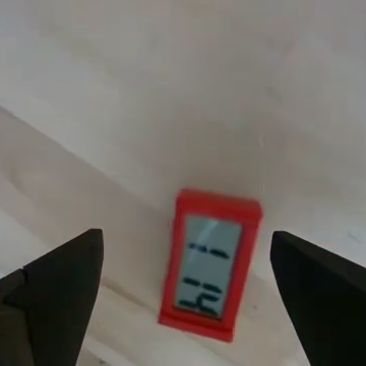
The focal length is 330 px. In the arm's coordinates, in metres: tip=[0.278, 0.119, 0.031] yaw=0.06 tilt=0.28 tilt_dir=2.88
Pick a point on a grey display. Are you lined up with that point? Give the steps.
Grey display: pixel (210, 274)
Where the gripper would land: (198, 214)
Offset right in the image ≈ 0.006 m
Offset up in the image ≈ -0.028 m
Image right, in the arm's axes = (cos(yaw), sin(yaw)) = (cos(0.06), sin(0.06)) = (0.998, 0.060)
Image up, in the arm's axes = (-sin(yaw), cos(yaw)) = (-0.060, 0.998)
Move = offset right * image right + offset up * image up = 0.006 * (0.998, 0.060) + (-0.028) * (-0.060, 0.998) = (0.008, -0.028) m
Goal = tip + move = (0.278, 0.119) + (0.008, -0.028) = (0.286, 0.091) m
Distance to move = sqrt(0.008^2 + (-0.028)^2) = 0.029 m
Lined up (within 0.02 m)? 0.029 >= 0.02, so no
